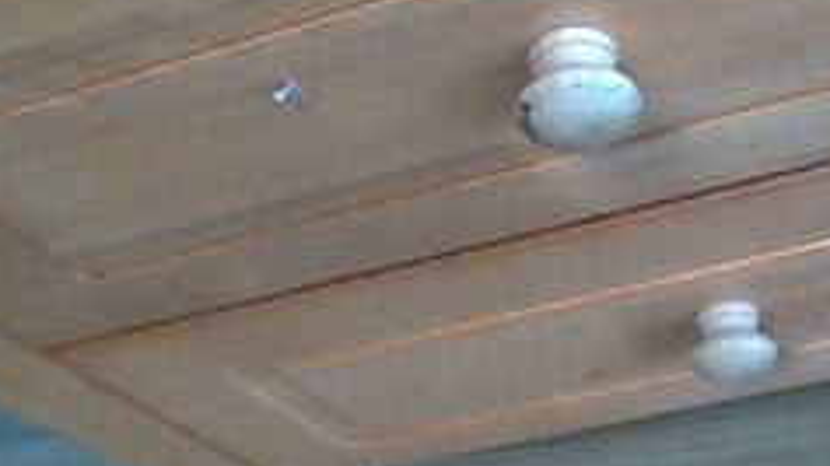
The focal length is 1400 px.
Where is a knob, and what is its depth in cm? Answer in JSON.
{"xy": [576, 106], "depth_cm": 27.3}
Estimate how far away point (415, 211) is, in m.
0.340
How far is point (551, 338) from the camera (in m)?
0.420
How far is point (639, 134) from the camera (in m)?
0.318
